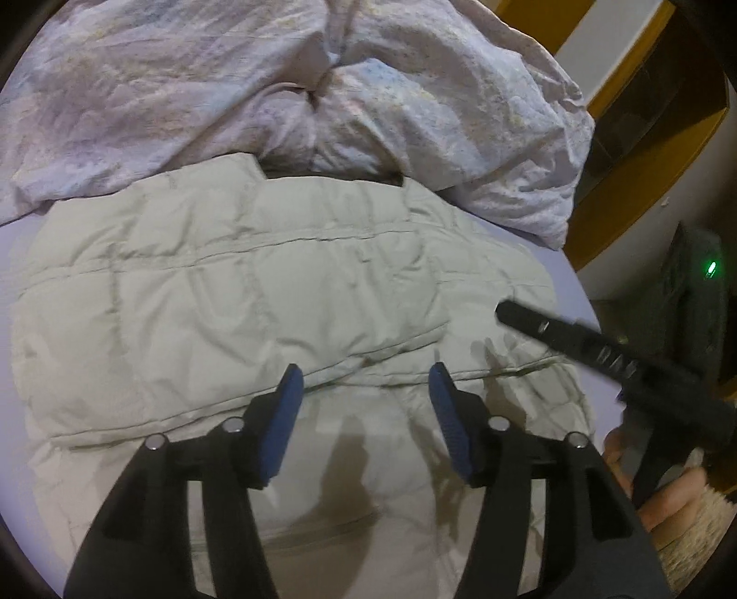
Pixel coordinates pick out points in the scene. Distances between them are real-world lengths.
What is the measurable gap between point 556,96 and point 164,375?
0.642 m

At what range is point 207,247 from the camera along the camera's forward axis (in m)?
0.199

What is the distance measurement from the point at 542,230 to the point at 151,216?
1.971ft

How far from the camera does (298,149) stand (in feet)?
0.979

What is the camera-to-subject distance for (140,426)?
0.390 feet

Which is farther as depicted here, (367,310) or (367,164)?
(367,164)

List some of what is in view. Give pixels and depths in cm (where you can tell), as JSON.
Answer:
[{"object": "green light", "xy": [711, 267]}, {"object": "pale cream quilted jacket", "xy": [258, 295], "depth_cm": 19.7}, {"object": "crumpled pink-and-blue patterned duvet", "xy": [230, 92], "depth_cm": 20.9}, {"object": "lilac bed sheet", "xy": [569, 286], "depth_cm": 44.7}]

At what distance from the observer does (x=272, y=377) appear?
16.6 centimetres

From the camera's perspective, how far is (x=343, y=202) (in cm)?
28.8

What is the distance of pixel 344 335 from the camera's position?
0.202m

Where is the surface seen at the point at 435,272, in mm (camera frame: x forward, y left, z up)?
(278, -71, 30)

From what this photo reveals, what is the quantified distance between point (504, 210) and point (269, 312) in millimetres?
435

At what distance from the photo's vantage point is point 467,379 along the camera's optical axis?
21.6cm

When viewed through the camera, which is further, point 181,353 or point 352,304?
point 352,304

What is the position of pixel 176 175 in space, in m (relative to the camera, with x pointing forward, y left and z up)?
(0.214, 0.187, 0.125)

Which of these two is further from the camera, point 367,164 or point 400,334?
point 367,164

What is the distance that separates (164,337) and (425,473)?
0.636 feet

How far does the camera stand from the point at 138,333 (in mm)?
148
